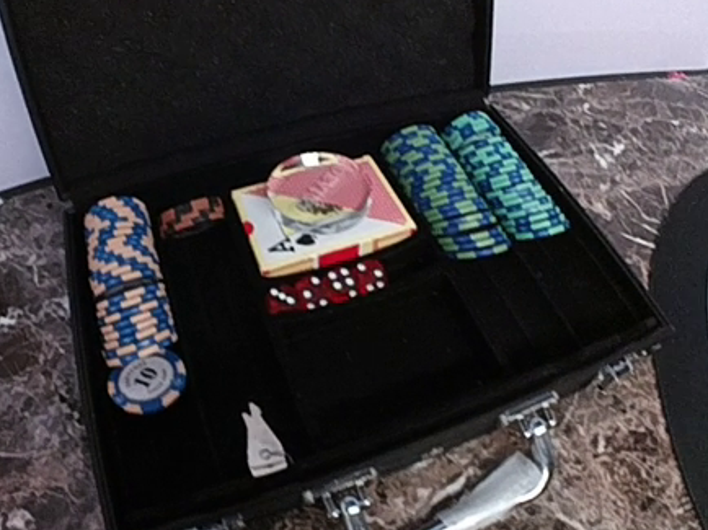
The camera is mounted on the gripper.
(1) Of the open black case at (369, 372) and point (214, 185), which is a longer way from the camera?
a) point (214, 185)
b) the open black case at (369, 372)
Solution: a)
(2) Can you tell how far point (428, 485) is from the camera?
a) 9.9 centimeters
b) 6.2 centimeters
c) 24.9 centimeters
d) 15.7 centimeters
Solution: c)
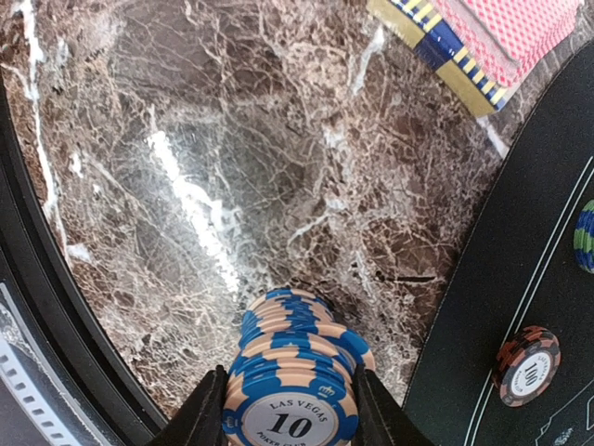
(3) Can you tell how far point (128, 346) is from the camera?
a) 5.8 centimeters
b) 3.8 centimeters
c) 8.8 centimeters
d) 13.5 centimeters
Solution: d)
